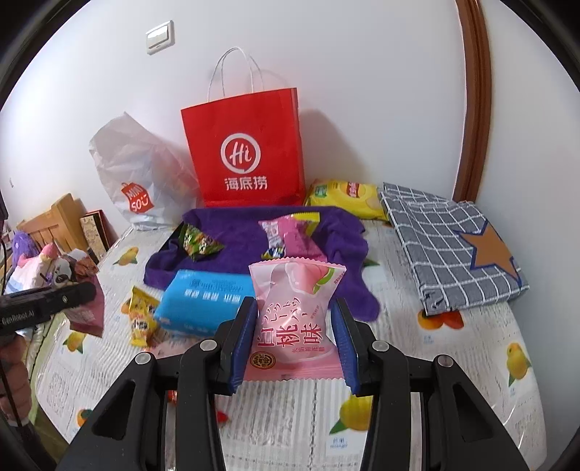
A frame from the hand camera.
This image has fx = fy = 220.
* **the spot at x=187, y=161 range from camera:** 53 centimeters
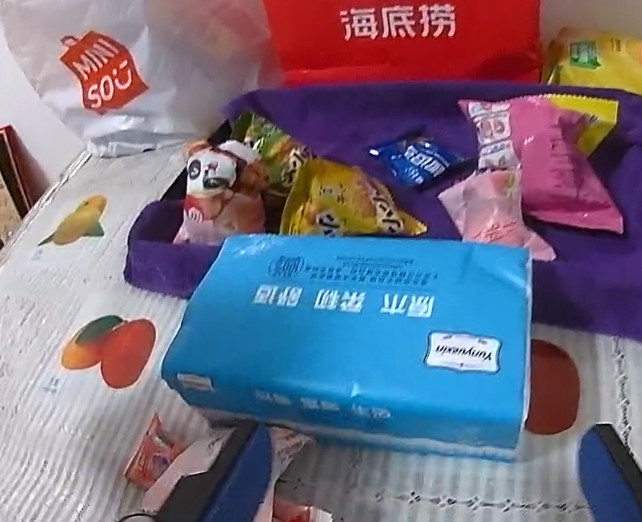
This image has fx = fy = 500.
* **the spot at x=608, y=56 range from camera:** 35 centimeters
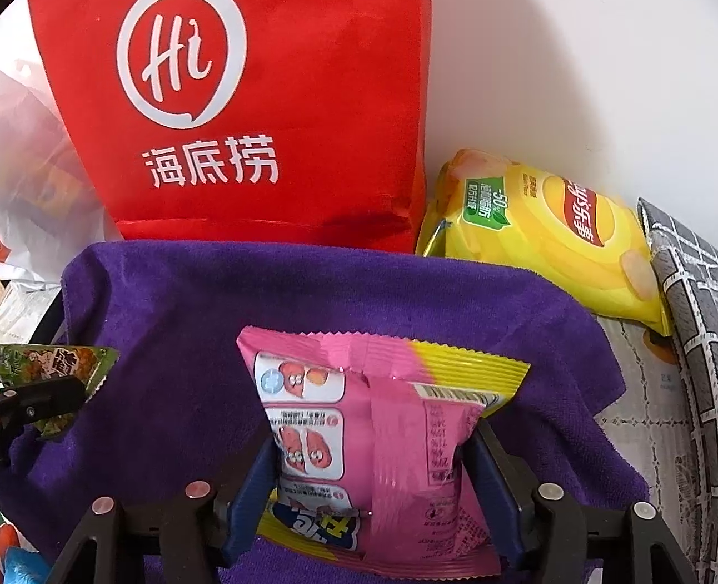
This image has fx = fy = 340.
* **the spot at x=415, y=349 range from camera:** 11 centimeters
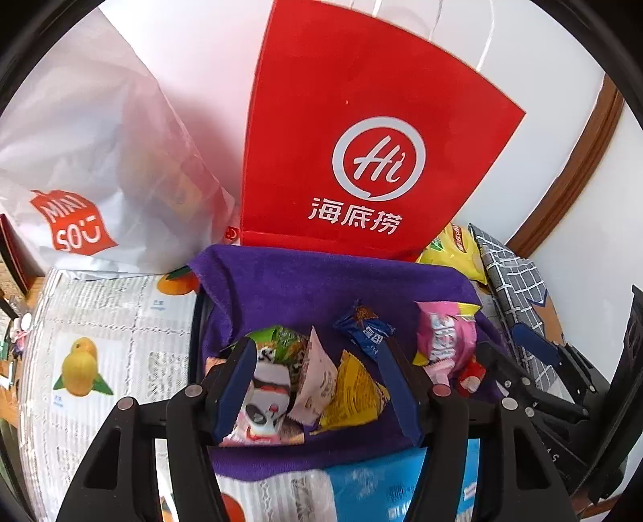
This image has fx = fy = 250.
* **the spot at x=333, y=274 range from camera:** 28 centimeters
